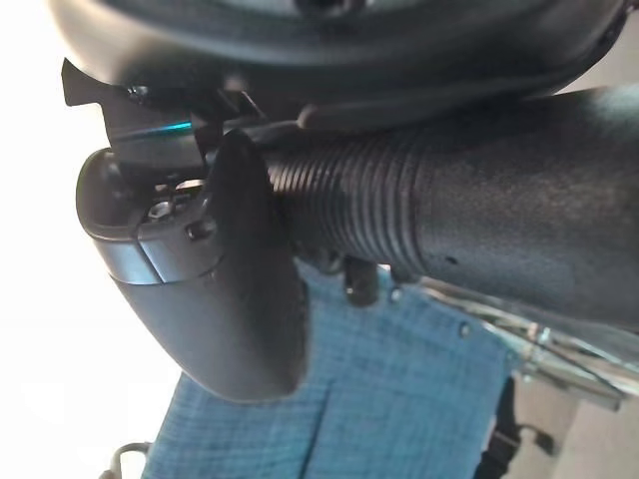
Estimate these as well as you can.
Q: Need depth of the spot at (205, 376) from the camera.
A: 3.3 in.
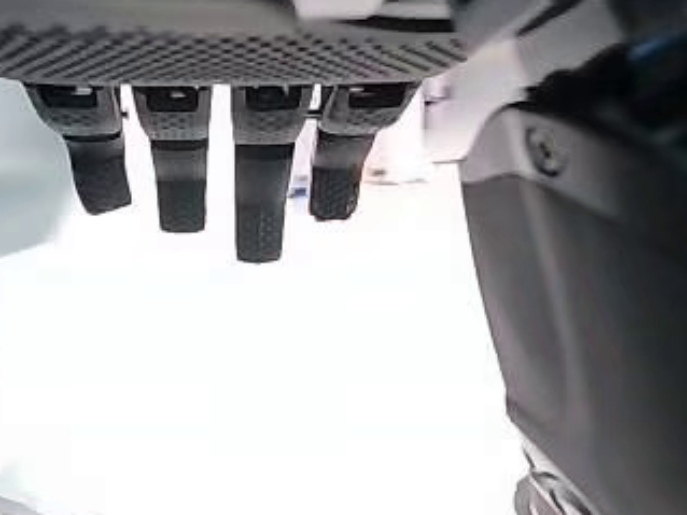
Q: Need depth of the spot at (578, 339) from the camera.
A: 3.3 in.
